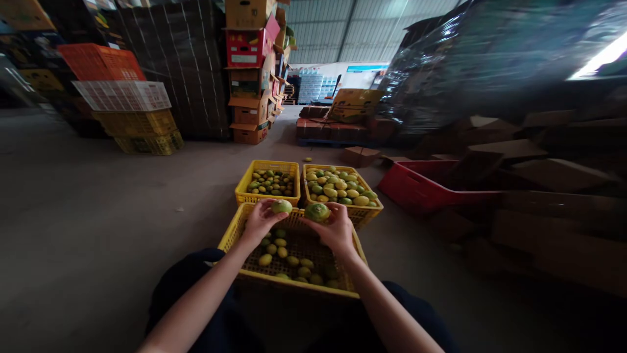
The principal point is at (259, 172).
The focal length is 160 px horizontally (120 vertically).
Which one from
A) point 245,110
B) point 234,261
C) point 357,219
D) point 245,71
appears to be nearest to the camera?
point 234,261

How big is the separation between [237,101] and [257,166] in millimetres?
1181

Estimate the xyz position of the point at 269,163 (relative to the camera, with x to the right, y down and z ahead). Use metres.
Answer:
(0.076, -0.096, 1.204)

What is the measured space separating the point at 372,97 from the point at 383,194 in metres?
1.748

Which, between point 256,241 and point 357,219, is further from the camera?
point 357,219

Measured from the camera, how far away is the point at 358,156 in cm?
153.4

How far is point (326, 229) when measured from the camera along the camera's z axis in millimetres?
312

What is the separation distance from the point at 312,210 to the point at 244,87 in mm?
1903

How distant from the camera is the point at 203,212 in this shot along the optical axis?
103.3cm

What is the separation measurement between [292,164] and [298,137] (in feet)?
3.423

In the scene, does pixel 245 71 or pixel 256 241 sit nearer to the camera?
pixel 256 241

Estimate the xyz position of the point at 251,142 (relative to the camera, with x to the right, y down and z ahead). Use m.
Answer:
(-0.110, -0.527, 2.049)

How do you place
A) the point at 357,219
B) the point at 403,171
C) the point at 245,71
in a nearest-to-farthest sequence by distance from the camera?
the point at 357,219 → the point at 403,171 → the point at 245,71

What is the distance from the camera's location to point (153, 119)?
1.551 m

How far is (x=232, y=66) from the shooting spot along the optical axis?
151.0 centimetres

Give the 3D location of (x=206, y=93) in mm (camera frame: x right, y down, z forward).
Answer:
(-605, -1193, 1759)

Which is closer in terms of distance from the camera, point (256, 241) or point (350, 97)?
point (256, 241)

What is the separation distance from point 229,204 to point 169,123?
59.71 inches

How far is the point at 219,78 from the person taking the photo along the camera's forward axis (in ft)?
5.352

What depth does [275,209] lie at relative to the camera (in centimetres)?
34.8

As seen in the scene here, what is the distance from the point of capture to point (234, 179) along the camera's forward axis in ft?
4.396

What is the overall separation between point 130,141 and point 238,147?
1204 mm

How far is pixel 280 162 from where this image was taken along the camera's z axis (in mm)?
1212
